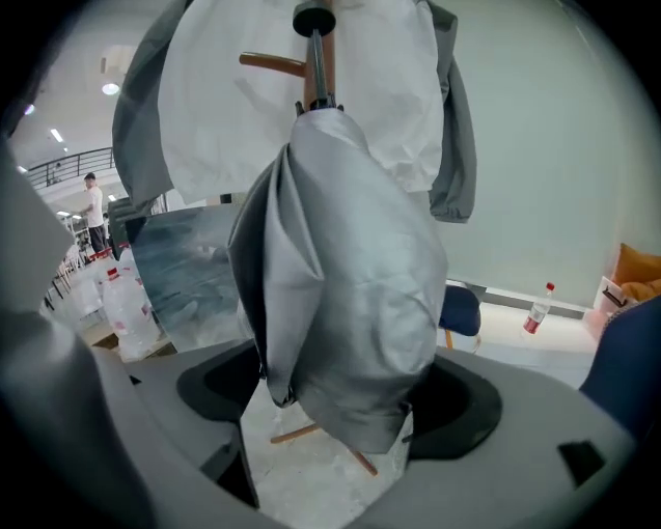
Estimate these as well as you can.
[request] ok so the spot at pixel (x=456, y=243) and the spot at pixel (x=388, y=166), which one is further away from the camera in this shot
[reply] My answer is the spot at pixel (x=456, y=243).
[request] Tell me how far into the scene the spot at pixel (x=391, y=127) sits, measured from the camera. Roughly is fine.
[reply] I'd say 16 cm.
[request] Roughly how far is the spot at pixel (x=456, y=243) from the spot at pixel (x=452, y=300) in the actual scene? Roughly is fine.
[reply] It comes to 22 cm.
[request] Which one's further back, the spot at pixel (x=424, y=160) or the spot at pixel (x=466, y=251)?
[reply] The spot at pixel (x=466, y=251) sits farther back.
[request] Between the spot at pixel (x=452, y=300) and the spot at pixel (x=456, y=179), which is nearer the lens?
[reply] Going with the spot at pixel (x=456, y=179).
